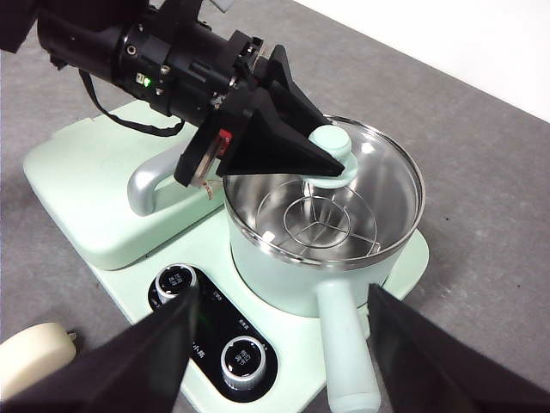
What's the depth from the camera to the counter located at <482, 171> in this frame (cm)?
53.6 centimetres
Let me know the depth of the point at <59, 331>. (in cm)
33.8 centimetres
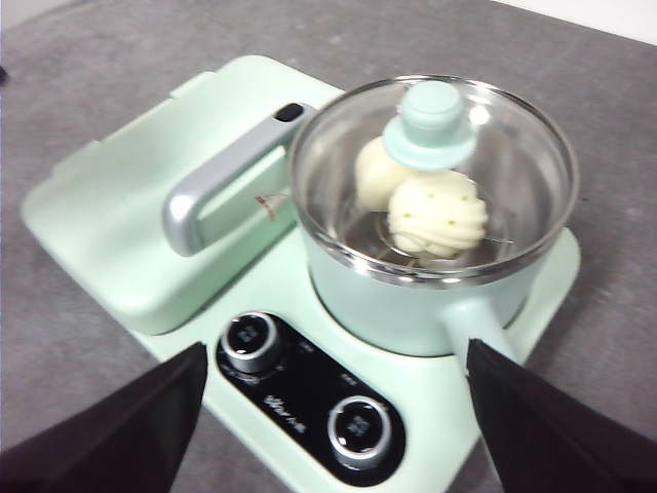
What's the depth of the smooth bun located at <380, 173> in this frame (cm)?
29.4 centimetres
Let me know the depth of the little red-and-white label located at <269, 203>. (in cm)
32.9 centimetres
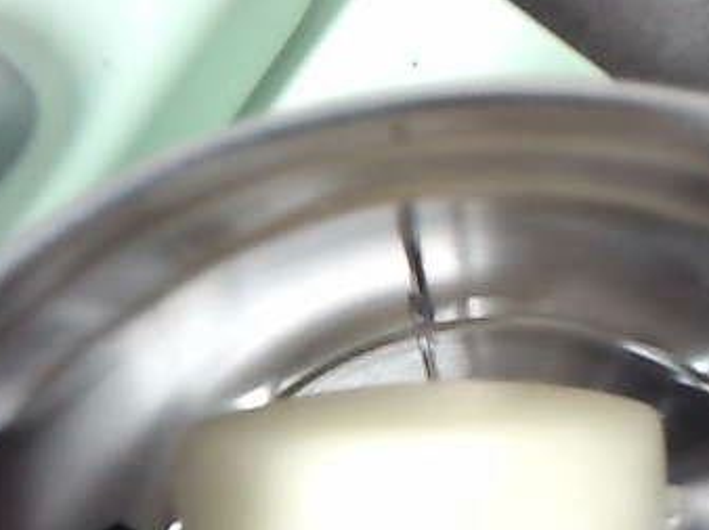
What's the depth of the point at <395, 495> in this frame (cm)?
9.5 centimetres
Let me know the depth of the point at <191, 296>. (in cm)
10.5 centimetres
